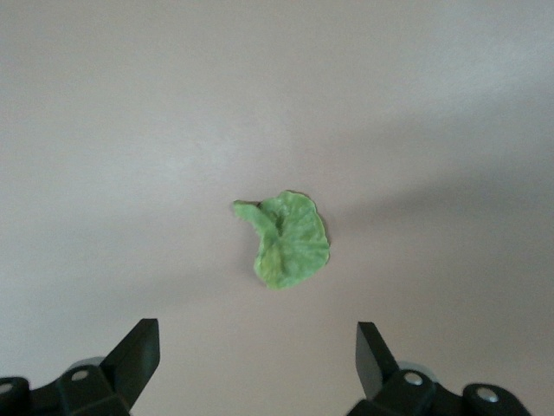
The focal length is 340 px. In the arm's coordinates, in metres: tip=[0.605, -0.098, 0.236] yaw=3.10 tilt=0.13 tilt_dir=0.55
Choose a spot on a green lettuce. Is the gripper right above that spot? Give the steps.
Green lettuce: pixel (293, 250)
Spot straight below the gripper: (291, 233)
Error right in the image ≈ 0.001 m
Error up in the image ≈ -0.022 m
Image right, in the arm's axes = (cos(yaw), sin(yaw)) = (cos(3.10), sin(3.10)) = (-0.999, 0.042)
Image up, in the arm's axes = (-sin(yaw), cos(yaw)) = (-0.042, -0.999)
Move = error right · image right + error up · image up = 0.001 · (-0.999, 0.042) + (-0.022) · (-0.042, -0.999) = (0.000, 0.022) m
Goal = tip + move = (0.605, -0.098) + (0.000, 0.022) = (0.605, -0.076) m
Distance to move = √(0.000² + 0.022²) = 0.022 m
Lined up (within 0.02 m)? 0.022 ≥ 0.02, so no
